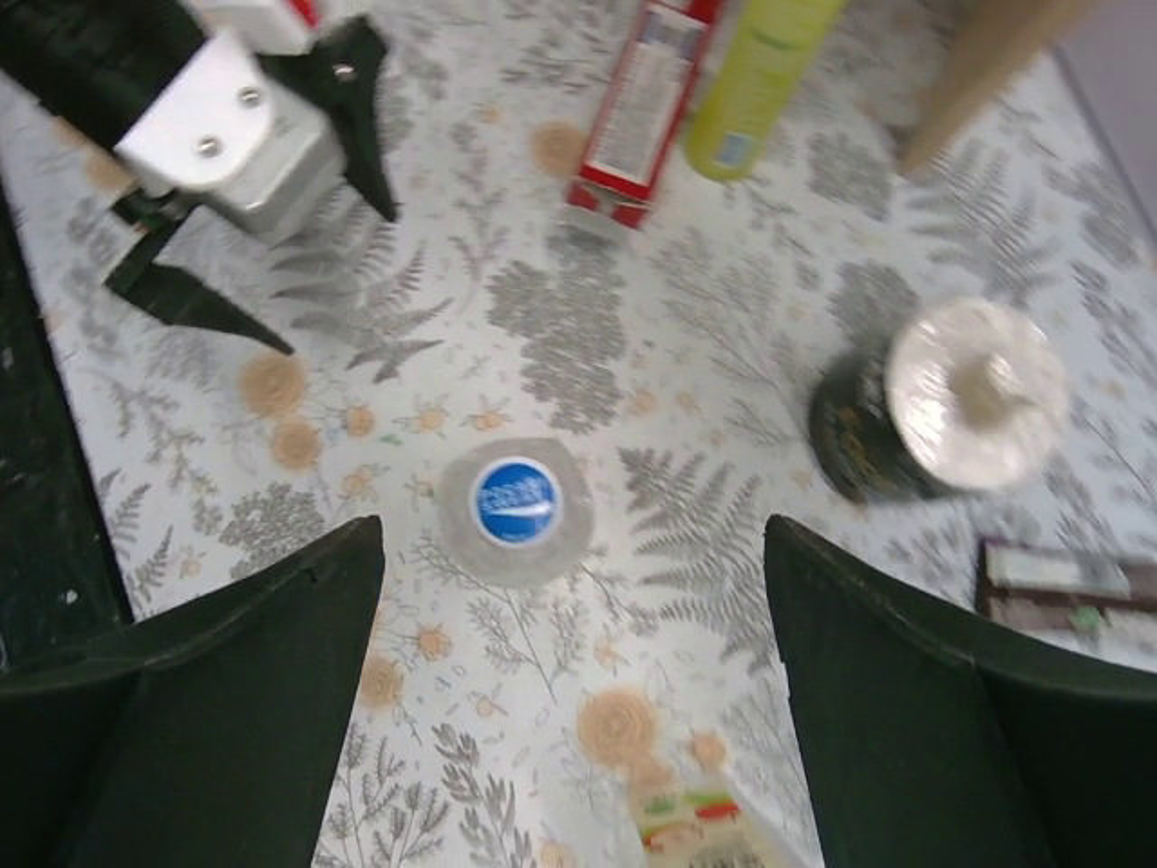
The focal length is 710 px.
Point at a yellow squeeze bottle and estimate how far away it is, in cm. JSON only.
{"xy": [781, 35], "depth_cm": 34.5}
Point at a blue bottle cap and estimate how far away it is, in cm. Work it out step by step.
Pixel: (516, 498)
Opposite edges: (516, 456), (516, 547)
Apparent size = 547 - 456 = 91 px
Actual size ≈ 2.8 cm
Distance from the camera = focal length × actual size / apparent size = 710 × 2.8 / 91 = 21.8 cm
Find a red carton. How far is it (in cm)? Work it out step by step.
Pixel: (637, 125)
Opposite edges: (609, 90), (680, 115)
Apparent size = √((680 - 609)² + (115 - 90)²) = 75 px
Actual size ≈ 4.7 cm
Distance from the camera = focal length × actual size / apparent size = 710 × 4.7 / 75 = 44.5 cm
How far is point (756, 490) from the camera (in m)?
0.44
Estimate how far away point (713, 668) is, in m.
0.42
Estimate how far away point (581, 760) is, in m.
0.41
